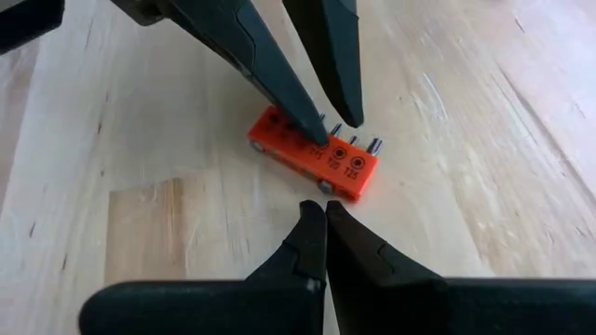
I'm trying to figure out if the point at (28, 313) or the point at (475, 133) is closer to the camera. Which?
The point at (28, 313) is closest.
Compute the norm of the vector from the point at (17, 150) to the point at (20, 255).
Around 47 mm, point to point.
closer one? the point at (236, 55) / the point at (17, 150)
The point at (236, 55), I think.
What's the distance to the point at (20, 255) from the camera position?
110 mm, roughly.
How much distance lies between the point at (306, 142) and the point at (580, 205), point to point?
My estimate is 103 mm.
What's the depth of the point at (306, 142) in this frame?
About 122 mm from the camera.
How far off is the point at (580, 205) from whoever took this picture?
109 mm or so.
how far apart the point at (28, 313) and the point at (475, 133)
Estimated: 178 mm.
